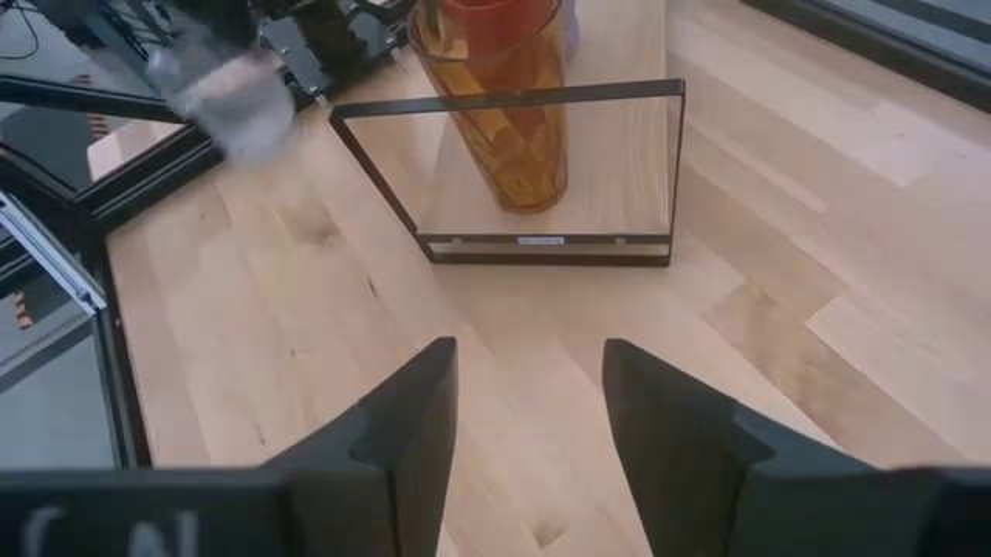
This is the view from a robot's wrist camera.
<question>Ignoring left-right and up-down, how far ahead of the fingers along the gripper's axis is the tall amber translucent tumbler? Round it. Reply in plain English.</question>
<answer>28 cm forward.</answer>
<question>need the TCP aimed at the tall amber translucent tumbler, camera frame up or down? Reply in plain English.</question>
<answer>Up, toward the tall amber translucent tumbler.</answer>
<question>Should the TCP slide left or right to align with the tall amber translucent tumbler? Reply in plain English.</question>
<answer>Pretty sure it's left.</answer>
